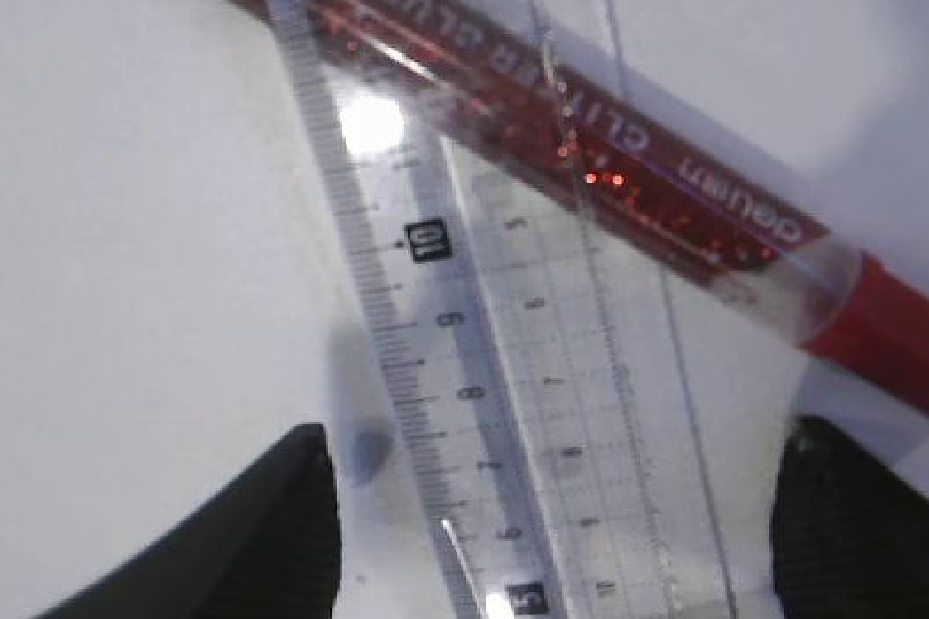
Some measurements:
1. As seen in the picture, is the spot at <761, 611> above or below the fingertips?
below
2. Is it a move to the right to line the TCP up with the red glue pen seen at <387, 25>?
no
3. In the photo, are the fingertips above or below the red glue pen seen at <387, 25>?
below
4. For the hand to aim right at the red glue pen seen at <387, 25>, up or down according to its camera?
up
